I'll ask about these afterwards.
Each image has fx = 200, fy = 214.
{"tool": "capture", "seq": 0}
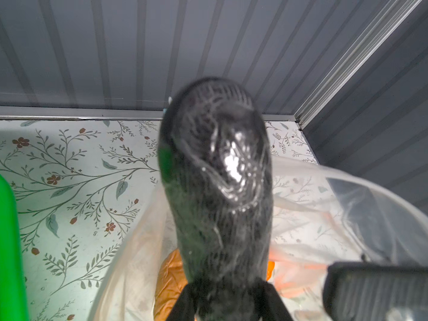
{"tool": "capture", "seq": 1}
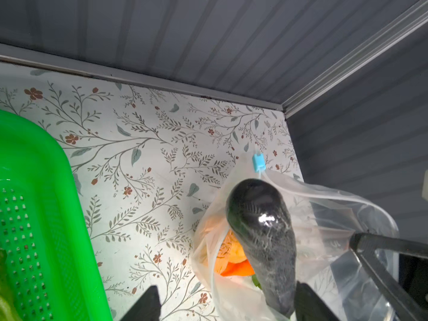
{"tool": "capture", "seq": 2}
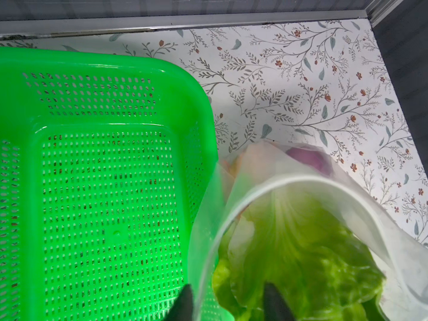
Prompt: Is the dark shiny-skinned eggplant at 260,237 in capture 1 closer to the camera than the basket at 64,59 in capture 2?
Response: Yes.

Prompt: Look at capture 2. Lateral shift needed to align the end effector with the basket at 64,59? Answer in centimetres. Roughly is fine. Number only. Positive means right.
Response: -17

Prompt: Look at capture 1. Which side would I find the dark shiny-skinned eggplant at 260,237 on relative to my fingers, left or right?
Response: right

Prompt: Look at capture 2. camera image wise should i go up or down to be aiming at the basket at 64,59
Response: up

